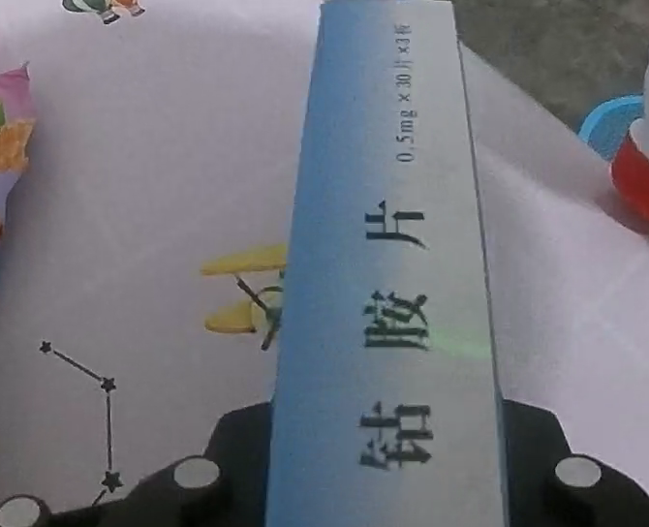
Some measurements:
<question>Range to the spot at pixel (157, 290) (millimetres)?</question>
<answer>approximately 173mm</answer>
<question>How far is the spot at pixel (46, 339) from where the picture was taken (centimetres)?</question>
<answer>approximately 16.5cm</answer>
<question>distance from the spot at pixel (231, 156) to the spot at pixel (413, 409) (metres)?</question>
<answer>approximately 0.141m</answer>
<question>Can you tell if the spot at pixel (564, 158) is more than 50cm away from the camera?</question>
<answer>no</answer>
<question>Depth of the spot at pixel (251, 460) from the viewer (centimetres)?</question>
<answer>approximately 8.7cm</answer>
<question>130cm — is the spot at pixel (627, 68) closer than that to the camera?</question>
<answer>yes</answer>
